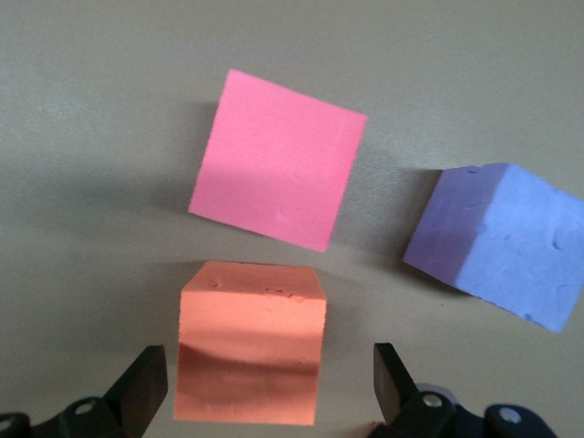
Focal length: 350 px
Give me the fingertip distance to the orange block at (250, 351). Report lengths in cm.
=> 1.9 cm
What planar nudge makes the fingers point straight at the purple block at (497, 242)?
(A) left by 10.0 cm, up by 5.1 cm
(B) left by 10.0 cm, down by 5.1 cm
(C) right by 10.0 cm, up by 5.1 cm
(D) right by 10.0 cm, down by 5.1 cm
=> C
